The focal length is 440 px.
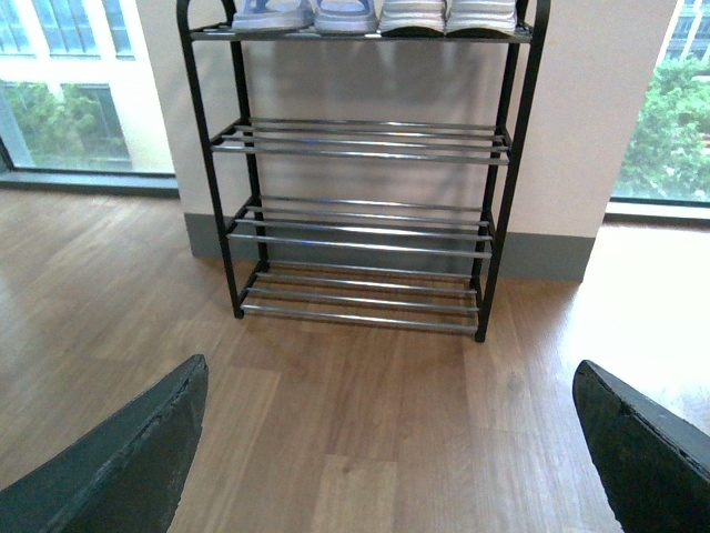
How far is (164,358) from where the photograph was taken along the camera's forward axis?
82.9 cm

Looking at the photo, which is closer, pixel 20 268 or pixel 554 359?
pixel 554 359

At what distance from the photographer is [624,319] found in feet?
2.970

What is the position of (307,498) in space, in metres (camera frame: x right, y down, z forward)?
(-0.065, 0.310, 0.601)

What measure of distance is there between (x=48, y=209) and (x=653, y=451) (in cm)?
174.2

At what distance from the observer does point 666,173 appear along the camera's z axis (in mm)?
1349

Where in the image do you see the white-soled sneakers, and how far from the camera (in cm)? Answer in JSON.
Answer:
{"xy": [453, 18], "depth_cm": 56.6}

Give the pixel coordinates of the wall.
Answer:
[599, 133]

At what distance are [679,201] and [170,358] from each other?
1.509 metres

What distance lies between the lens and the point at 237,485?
24.29 inches

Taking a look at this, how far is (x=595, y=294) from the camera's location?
98.2 cm

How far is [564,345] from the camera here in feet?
2.754

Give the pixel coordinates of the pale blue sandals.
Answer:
(302, 14)

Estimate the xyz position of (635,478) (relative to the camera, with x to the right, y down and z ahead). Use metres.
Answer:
(0.050, 0.037, 0.079)

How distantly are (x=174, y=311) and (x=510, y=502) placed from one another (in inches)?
29.01

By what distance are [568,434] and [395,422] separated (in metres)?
0.268

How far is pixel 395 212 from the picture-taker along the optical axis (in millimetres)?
1044

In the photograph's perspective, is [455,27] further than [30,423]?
No

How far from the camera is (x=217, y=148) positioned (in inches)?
30.60

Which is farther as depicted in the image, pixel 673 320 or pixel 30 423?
pixel 673 320
